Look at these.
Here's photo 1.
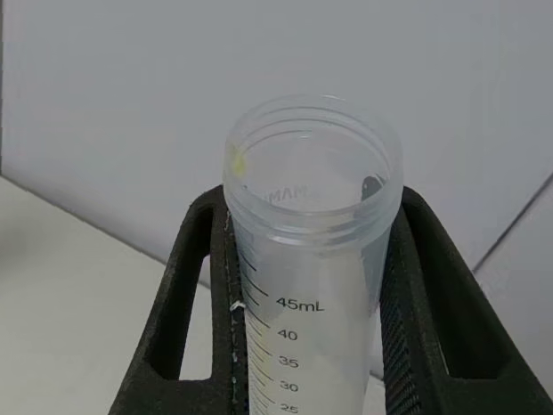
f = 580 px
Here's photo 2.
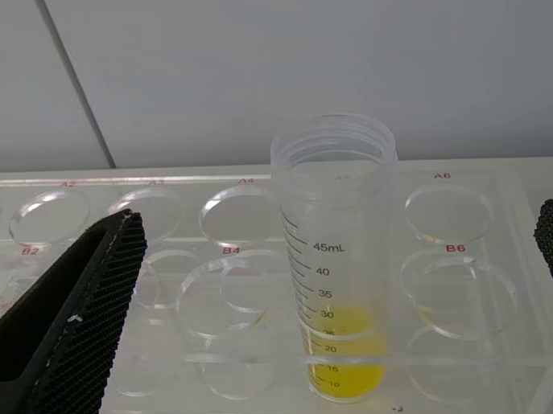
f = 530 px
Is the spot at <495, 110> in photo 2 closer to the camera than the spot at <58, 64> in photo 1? yes
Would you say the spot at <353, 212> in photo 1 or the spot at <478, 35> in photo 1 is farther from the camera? spot at <478, 35> in photo 1
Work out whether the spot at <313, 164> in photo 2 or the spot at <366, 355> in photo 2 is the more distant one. spot at <366, 355> in photo 2
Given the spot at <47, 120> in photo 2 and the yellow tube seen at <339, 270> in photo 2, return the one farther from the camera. spot at <47, 120> in photo 2
